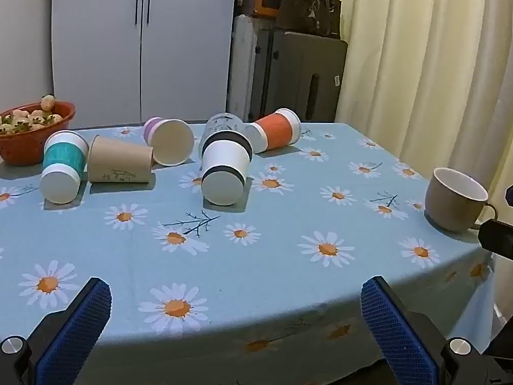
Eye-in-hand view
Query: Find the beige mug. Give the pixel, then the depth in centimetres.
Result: [456, 200], 35.8 cm
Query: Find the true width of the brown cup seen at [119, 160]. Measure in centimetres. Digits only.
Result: 6.0
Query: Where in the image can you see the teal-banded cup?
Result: [63, 169]
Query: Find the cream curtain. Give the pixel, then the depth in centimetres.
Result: [464, 7], 70.9 cm
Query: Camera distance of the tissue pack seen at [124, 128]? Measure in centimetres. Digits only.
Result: not visible
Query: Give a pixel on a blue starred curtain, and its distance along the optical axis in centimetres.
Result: blue starred curtain not found
